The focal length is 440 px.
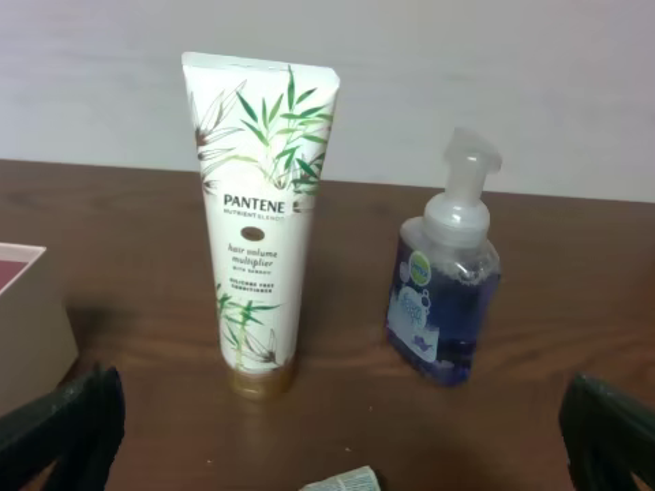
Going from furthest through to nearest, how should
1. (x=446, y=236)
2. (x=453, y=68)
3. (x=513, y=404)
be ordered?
(x=453, y=68) > (x=513, y=404) > (x=446, y=236)

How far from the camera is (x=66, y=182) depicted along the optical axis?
555mm

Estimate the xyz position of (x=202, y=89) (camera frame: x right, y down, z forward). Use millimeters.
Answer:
(-59, -74, 212)

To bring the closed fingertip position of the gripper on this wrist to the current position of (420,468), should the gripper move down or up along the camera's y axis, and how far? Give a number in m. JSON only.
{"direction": "down", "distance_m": 0.099}

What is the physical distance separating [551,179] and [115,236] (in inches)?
22.14

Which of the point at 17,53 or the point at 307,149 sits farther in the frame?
the point at 17,53

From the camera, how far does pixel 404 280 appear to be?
0.316m

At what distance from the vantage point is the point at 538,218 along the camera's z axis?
1.849 ft

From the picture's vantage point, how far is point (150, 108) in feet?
1.847

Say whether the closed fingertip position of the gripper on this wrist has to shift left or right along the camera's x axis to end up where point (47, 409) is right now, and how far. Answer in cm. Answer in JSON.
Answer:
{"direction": "left", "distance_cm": 5.0}

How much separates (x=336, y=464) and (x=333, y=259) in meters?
0.221

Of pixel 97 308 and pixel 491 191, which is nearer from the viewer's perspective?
pixel 97 308

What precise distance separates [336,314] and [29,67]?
1.588ft

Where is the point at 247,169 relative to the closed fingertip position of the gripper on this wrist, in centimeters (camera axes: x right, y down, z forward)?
(-4.2, -7.2, 12.8)

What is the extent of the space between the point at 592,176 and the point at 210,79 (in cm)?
58.8

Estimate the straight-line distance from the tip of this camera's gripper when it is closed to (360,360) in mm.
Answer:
246

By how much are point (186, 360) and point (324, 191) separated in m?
0.321

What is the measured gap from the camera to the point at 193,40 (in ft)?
1.707

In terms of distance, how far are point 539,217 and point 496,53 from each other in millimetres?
213

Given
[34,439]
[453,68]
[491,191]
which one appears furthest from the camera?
[491,191]

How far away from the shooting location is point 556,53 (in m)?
0.526

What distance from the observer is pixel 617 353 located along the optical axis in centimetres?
35.7

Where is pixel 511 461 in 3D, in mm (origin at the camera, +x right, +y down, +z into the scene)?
(114, 134, 269)

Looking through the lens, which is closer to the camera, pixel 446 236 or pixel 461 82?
pixel 446 236

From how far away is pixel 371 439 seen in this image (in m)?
0.276

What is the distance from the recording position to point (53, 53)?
1.736 feet

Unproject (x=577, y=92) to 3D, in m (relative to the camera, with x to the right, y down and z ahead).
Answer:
(0.319, -0.196, 0.549)
